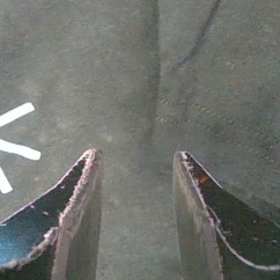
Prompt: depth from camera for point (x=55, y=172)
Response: 18.3cm

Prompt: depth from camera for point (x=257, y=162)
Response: 17.6cm

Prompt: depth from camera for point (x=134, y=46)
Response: 16.2cm

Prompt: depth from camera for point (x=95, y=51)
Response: 16.4cm

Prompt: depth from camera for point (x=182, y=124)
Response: 17.3cm

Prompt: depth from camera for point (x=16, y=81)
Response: 17.0cm

